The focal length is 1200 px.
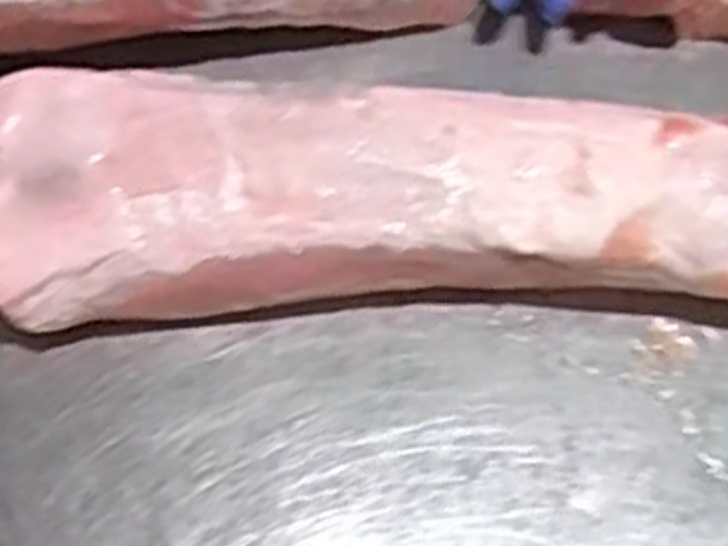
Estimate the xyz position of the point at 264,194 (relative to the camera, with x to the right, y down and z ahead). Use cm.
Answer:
(-5.3, -4.1, 64.1)

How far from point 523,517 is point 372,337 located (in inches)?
5.11

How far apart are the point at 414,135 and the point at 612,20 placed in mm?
209

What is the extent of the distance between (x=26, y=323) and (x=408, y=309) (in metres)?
0.206

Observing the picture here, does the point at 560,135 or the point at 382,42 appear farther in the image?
the point at 382,42

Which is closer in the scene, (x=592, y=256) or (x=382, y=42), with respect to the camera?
(x=592, y=256)

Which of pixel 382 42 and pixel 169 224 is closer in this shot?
pixel 169 224

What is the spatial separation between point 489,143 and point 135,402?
237 mm

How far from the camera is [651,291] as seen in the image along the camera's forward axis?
0.689 metres

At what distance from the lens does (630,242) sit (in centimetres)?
64.4

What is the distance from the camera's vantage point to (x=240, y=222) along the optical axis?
635 millimetres

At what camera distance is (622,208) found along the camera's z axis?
641 millimetres

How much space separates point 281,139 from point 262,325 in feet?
0.340

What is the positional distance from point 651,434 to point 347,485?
0.169 meters

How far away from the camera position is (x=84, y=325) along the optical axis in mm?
650

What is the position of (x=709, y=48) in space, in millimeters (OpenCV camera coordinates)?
(227, -148, 795)

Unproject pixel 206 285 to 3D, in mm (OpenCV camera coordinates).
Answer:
(-83, 7, 642)

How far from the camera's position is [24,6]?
2.311 feet

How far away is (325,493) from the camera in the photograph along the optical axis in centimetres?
62.1

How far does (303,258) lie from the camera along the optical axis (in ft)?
2.087

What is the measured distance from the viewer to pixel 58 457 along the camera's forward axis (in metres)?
0.623
